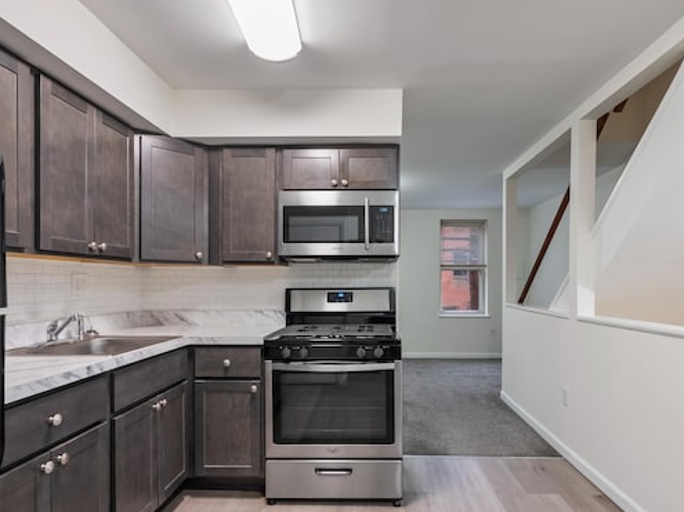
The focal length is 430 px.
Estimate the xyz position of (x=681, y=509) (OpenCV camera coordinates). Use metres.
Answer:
(1.50, 1.12, 1.80)

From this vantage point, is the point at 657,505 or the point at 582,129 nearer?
the point at 657,505

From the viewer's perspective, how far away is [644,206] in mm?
2207

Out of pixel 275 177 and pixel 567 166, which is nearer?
pixel 275 177

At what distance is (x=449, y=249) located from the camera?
6.89 m

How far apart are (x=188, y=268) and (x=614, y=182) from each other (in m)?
4.06

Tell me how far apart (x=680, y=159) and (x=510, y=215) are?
2393 millimetres

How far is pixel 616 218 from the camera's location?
2.48m

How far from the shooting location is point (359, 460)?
7.78 ft

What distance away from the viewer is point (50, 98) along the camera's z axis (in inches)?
76.3

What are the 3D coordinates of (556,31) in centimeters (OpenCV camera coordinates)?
(102, -107, 200)

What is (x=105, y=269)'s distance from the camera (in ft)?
9.06

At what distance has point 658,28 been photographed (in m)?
1.95

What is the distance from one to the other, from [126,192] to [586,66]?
8.68 feet

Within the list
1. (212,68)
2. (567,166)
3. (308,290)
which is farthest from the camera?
(567,166)

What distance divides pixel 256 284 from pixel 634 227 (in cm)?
241

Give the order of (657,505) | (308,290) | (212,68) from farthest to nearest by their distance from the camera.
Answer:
(308,290), (212,68), (657,505)

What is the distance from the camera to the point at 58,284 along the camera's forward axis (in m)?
2.38

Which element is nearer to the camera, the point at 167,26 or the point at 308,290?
the point at 167,26

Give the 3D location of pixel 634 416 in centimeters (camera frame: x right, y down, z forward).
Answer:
(153, 84, 215)

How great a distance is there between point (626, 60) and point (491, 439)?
2.71 m

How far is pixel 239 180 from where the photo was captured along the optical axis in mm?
2875

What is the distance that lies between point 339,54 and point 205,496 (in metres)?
2.57
